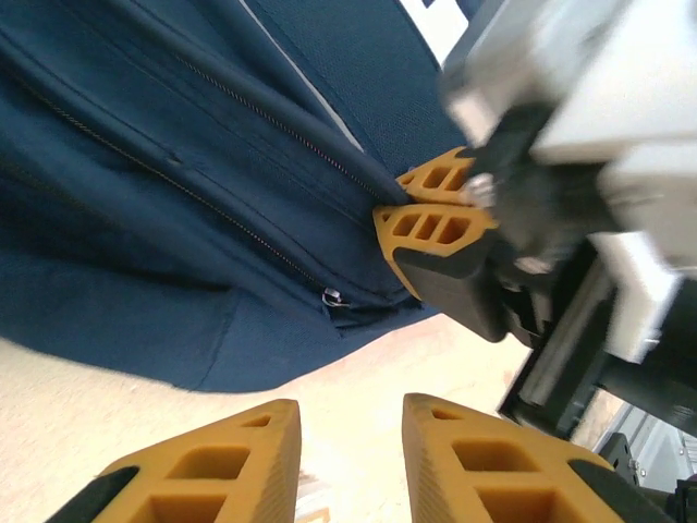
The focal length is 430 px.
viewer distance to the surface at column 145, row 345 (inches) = 6.6
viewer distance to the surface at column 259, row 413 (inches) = 3.3
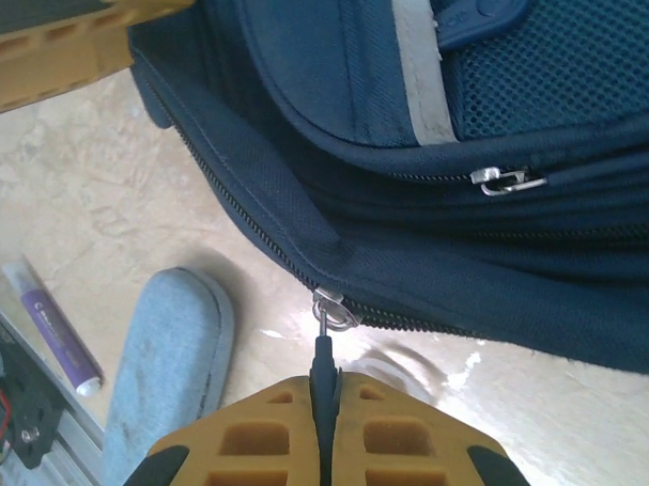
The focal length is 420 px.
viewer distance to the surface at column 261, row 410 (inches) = 2.9
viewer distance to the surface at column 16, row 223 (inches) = 13.7
